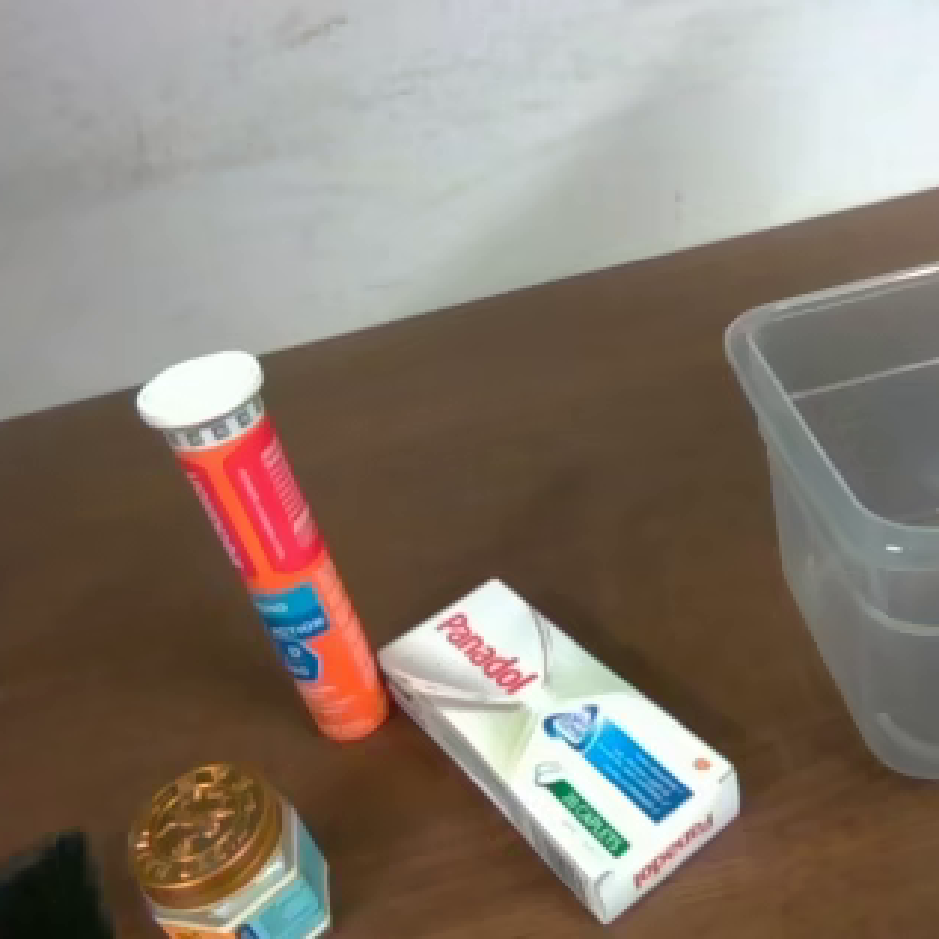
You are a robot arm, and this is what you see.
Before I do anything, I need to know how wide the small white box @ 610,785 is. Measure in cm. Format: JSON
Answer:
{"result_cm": 5.1}
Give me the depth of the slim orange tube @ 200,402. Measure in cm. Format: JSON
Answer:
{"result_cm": 25.5}
